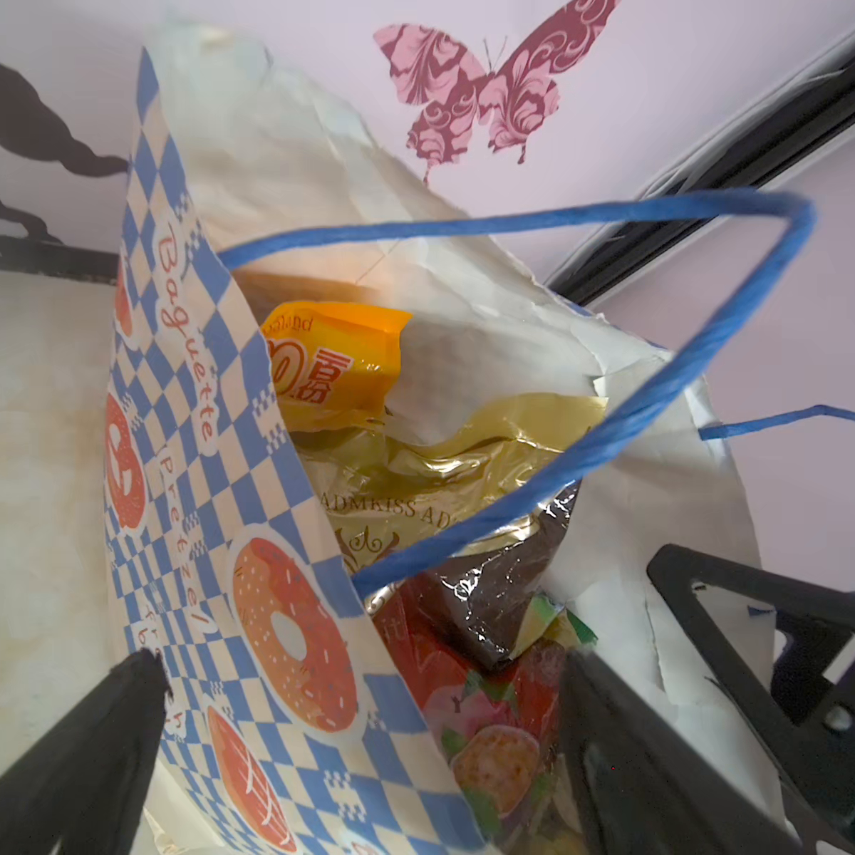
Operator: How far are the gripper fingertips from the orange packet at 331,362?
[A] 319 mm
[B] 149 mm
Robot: B
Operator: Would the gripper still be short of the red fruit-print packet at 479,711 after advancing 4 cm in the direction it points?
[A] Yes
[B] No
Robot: A
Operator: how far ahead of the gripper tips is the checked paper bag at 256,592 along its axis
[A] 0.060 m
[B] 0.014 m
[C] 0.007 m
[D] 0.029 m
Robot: D
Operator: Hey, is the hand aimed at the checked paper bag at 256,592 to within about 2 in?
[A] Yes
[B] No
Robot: A
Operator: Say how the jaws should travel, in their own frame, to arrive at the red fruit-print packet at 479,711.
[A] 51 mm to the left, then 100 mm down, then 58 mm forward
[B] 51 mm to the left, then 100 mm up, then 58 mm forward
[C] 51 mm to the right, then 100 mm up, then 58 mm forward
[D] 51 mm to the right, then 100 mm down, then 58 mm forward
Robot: D
